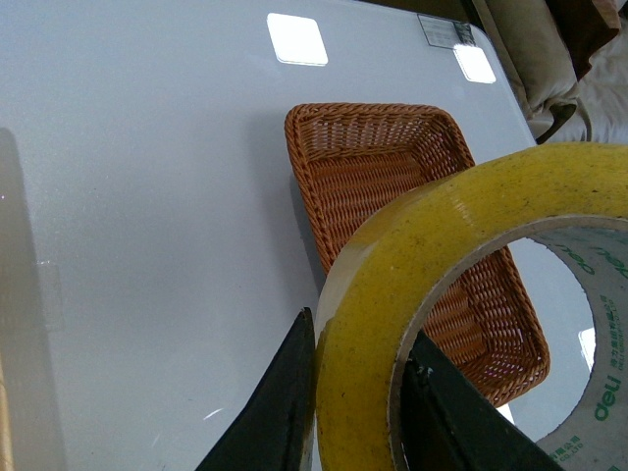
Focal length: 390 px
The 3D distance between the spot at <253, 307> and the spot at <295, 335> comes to 30.4 cm.
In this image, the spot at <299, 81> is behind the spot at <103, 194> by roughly 15.5 cm.
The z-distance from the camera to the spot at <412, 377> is 7.8 cm.
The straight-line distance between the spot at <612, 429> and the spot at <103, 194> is 38.8 cm.
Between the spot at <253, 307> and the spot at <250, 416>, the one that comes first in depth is the spot at <250, 416>.
